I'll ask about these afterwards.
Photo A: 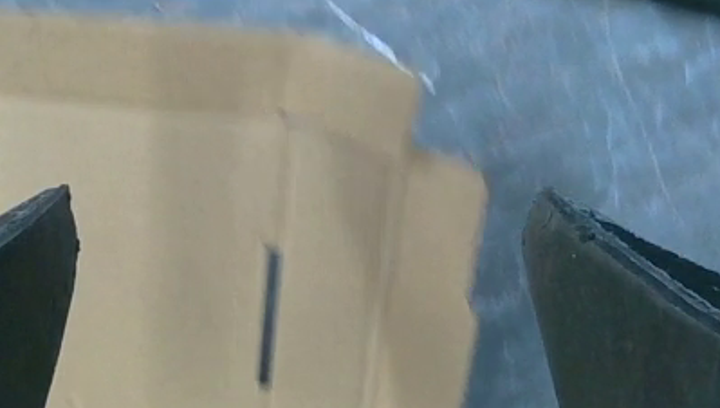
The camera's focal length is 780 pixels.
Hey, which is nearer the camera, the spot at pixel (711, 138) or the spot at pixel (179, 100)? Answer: spot at pixel (179, 100)
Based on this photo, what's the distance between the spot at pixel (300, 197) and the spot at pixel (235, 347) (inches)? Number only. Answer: 2.2
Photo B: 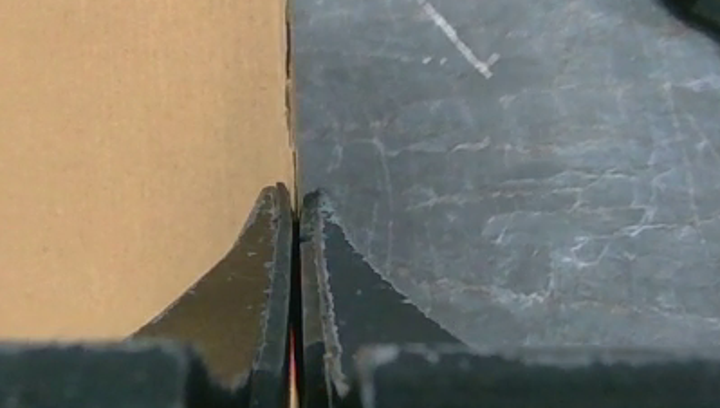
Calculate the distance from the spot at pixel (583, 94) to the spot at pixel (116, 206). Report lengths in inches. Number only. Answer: 8.4
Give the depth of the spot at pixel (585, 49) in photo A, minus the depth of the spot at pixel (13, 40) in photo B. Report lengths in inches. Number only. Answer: 4.6
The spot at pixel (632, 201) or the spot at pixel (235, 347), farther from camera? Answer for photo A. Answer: spot at pixel (632, 201)
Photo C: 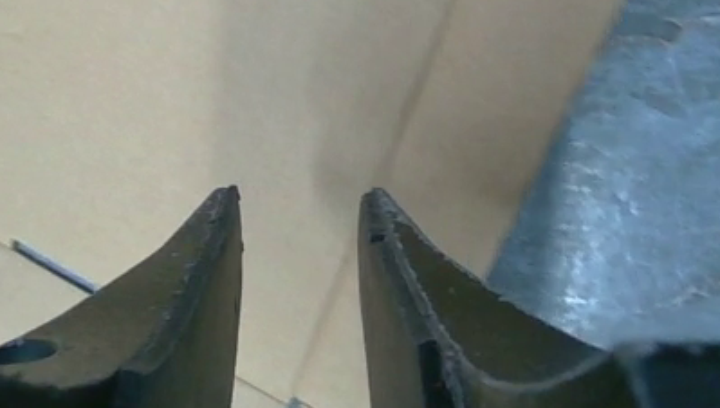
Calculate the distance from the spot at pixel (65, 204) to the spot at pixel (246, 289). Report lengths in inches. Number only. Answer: 2.1
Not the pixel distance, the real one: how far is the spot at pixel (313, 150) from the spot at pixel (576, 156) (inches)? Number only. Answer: 2.5
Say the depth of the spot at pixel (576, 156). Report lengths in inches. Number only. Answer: 7.4
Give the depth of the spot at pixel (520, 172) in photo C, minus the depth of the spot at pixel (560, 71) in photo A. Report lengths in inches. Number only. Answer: -5.9
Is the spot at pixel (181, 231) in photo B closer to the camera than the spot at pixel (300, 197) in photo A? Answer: yes
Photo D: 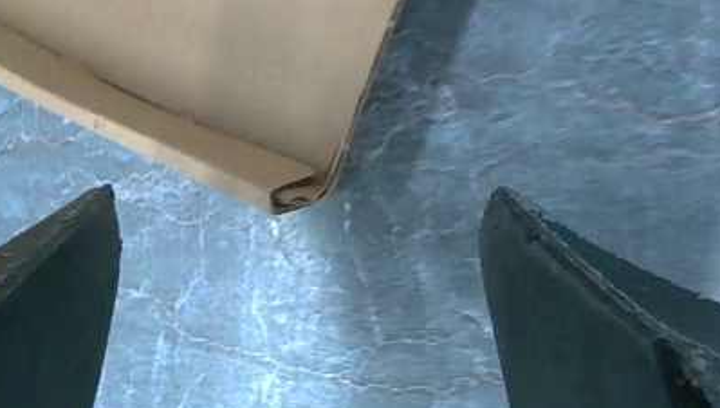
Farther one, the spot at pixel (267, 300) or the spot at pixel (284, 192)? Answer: spot at pixel (267, 300)
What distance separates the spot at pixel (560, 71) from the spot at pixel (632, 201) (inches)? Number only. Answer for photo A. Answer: 2.4
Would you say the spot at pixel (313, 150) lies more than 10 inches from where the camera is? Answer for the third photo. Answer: no
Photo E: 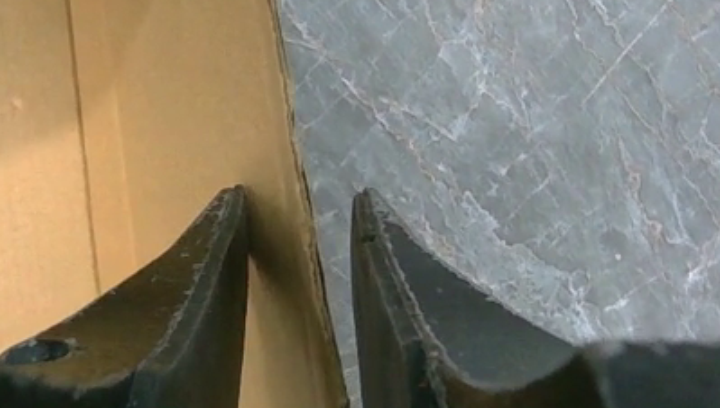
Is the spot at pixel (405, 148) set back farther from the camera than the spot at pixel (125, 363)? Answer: yes
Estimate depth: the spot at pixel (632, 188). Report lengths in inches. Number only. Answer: 13.6
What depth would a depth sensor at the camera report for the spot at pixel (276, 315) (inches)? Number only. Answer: 5.8
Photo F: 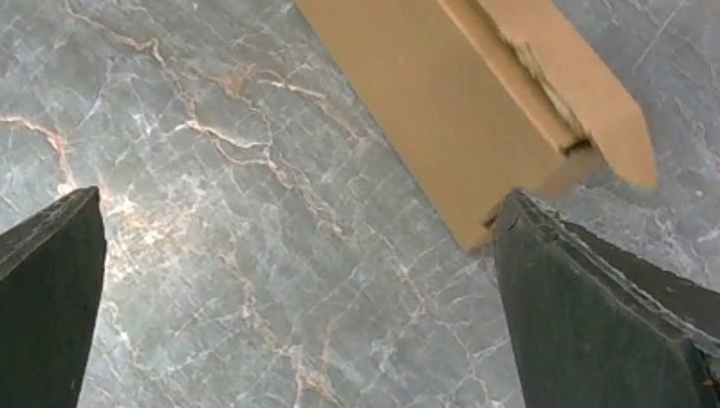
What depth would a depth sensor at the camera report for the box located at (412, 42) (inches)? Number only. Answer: 11.0
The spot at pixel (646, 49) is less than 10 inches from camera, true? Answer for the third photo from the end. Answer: yes
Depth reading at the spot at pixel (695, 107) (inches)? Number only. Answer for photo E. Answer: 13.9
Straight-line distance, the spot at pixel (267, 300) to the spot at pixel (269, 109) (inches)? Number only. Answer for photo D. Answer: 1.9
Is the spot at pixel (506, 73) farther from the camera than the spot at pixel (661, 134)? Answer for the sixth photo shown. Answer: no
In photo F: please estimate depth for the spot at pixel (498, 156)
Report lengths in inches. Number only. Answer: 10.6
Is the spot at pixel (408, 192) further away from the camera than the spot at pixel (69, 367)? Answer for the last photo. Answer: yes
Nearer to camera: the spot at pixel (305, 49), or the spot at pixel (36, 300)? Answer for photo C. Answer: spot at pixel (305, 49)
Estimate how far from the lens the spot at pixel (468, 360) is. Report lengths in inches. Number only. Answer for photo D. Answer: 7.5
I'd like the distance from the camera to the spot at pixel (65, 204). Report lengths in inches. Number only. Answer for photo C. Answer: 7.9
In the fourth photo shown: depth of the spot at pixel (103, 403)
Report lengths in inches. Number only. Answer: 8.6
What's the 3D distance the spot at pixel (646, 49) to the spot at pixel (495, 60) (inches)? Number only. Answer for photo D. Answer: 1.3
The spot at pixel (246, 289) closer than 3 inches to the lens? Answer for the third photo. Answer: no
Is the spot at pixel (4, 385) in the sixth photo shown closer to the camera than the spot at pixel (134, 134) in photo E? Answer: yes
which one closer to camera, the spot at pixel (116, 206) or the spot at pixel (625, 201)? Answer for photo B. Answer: spot at pixel (116, 206)
